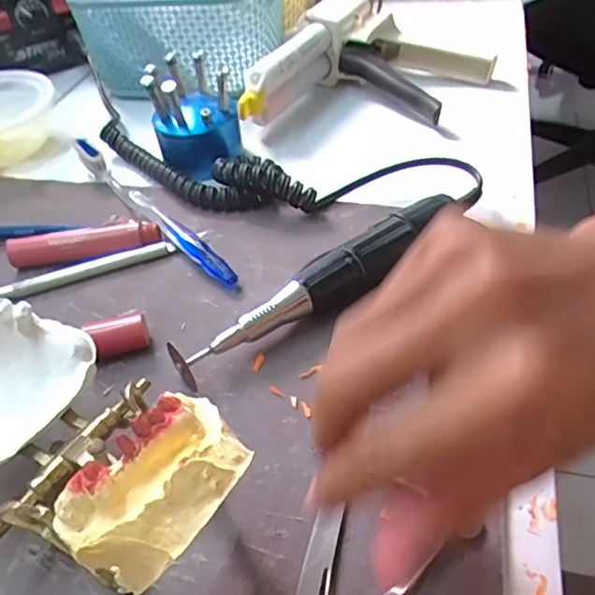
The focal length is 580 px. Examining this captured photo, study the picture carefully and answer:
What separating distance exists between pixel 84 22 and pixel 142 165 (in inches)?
5.77

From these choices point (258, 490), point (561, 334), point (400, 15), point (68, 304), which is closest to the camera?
point (561, 334)

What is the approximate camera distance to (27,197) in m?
0.400

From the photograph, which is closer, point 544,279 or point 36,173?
point 544,279

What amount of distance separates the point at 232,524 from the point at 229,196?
20.4 centimetres

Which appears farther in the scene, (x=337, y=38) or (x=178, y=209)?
(x=337, y=38)

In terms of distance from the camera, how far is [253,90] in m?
0.405

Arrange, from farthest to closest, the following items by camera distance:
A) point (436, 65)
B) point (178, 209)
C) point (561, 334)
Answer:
point (436, 65), point (178, 209), point (561, 334)

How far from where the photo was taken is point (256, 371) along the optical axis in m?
0.277

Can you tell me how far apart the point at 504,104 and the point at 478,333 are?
392mm

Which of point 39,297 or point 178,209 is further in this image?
point 178,209

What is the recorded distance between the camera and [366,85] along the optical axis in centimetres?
46.0

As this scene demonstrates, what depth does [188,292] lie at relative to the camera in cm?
32.0

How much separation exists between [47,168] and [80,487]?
13.27 inches

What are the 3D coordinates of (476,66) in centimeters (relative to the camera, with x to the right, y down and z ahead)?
(13.9, -17.9, 45.1)

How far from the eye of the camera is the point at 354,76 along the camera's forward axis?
0.464 metres

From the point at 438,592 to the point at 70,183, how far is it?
0.350 m

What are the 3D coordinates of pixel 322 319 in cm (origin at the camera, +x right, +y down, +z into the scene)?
(1.2, 1.1, 29.0)

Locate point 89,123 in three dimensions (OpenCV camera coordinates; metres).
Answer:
(-0.174, -0.145, 0.484)

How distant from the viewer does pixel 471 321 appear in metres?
0.149

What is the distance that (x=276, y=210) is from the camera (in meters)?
0.367

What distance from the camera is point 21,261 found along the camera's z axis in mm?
339

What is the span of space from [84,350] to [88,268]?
4.11 inches
